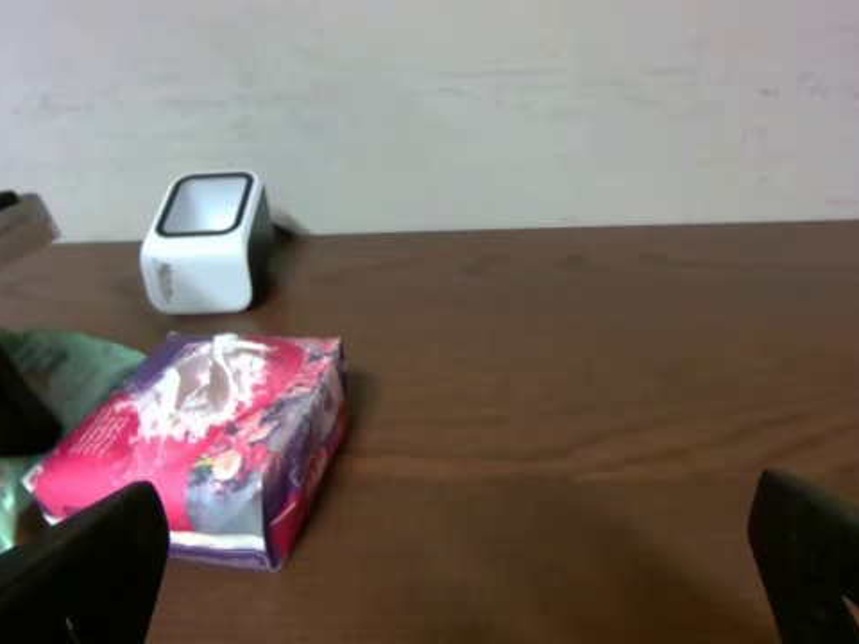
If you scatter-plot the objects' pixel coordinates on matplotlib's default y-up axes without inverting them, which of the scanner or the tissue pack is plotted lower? The scanner
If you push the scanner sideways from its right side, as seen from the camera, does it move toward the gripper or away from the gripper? Away from the gripper
